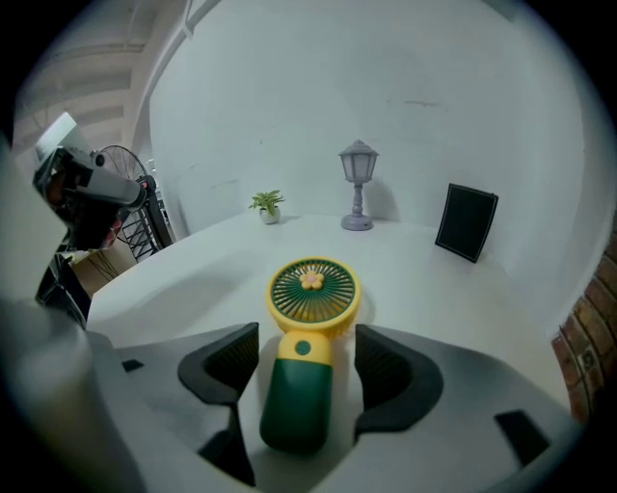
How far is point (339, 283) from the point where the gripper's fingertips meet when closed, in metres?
0.042

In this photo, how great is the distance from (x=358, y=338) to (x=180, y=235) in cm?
172.3

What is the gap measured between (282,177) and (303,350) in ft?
1.566

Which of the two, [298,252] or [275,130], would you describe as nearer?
[298,252]

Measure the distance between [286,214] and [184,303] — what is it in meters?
0.390

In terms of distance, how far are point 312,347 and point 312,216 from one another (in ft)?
1.261

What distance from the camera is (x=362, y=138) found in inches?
11.78

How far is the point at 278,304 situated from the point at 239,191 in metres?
0.601

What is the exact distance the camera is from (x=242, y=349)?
0.077m

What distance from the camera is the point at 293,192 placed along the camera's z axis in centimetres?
45.4

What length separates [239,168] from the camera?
1.657 ft

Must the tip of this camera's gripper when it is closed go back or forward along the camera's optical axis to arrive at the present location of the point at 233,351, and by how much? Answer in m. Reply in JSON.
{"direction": "back", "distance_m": 0.039}

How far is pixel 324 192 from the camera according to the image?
41.0 centimetres

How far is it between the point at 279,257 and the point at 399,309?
18.9 cm

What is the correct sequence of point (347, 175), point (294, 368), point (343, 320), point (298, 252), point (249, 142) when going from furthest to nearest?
point (249, 142) > point (347, 175) > point (298, 252) > point (343, 320) > point (294, 368)

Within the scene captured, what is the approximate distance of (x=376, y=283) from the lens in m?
0.169

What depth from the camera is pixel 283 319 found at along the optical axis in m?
0.108

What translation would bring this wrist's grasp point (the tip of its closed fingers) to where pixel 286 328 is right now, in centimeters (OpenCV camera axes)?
(-1.1, 1.2, 0.2)

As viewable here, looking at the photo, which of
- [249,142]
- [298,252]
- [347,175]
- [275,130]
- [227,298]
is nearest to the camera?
[227,298]

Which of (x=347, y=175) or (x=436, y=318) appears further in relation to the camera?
(x=347, y=175)

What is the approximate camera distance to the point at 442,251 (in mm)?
210

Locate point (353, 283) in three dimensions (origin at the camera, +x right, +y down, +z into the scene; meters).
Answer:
(0.037, 0.029, 0.116)

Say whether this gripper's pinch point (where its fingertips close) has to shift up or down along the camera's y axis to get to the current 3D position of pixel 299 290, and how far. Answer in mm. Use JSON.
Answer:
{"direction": "up", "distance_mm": 20}

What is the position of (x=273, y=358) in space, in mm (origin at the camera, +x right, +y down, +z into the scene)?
(-29, 90, 101)

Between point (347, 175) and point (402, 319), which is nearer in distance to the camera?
point (402, 319)

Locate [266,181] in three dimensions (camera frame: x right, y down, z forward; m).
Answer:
(-0.151, -0.241, 0.480)

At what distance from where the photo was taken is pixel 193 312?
14.2cm
